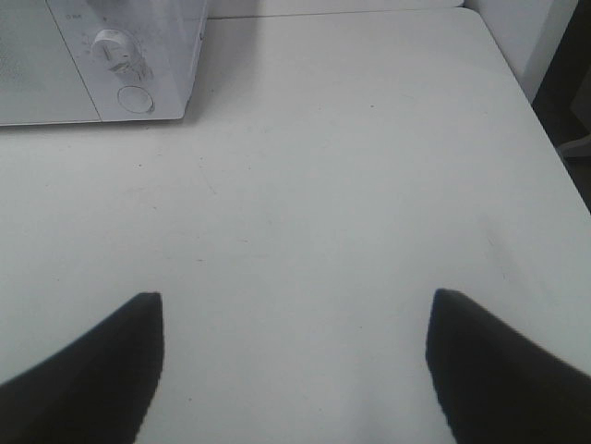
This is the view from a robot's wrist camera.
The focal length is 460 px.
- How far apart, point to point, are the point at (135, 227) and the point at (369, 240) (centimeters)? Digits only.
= 22.2
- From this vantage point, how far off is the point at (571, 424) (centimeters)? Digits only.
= 6.4
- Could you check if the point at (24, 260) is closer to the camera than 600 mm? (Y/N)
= Y
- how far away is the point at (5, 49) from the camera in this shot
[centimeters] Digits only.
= 44.9
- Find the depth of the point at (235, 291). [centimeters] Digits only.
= 39.2
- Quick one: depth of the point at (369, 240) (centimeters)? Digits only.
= 42.1
